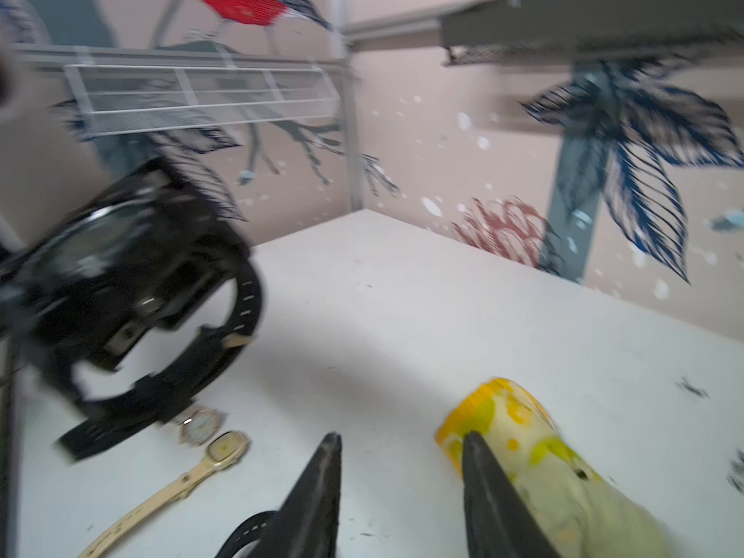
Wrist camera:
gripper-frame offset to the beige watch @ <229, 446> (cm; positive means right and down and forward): (-18, 22, 16)
